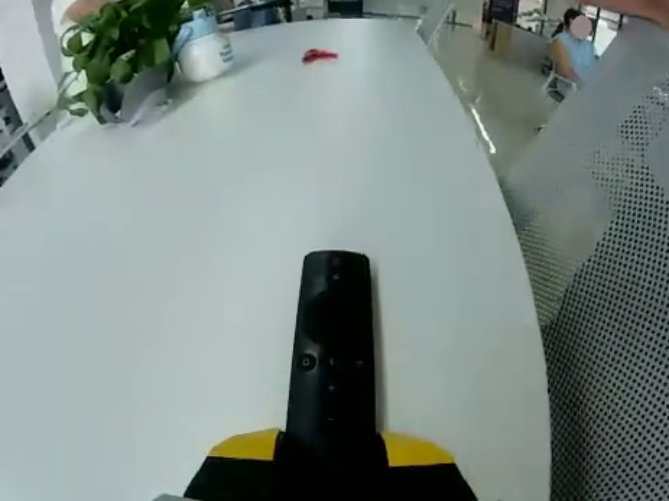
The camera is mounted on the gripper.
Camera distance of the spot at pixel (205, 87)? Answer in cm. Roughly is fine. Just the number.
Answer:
47
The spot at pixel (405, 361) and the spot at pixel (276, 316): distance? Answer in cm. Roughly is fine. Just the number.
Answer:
7
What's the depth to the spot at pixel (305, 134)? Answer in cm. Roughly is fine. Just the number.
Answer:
29
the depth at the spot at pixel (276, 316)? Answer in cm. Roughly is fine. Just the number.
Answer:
16
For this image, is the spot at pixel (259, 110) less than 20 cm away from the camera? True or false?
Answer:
False.
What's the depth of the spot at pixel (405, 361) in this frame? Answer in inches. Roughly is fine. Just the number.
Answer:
6
